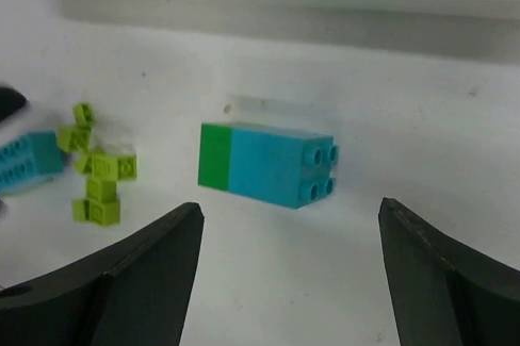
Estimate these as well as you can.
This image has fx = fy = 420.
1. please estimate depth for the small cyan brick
29.1cm
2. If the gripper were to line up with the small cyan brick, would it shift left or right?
Left
